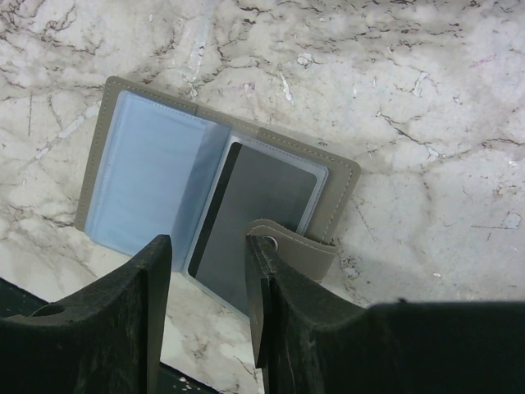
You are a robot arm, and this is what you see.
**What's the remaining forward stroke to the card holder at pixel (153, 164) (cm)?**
6.8 centimeters

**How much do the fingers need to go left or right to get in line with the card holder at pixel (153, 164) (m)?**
Left by 0.034 meters

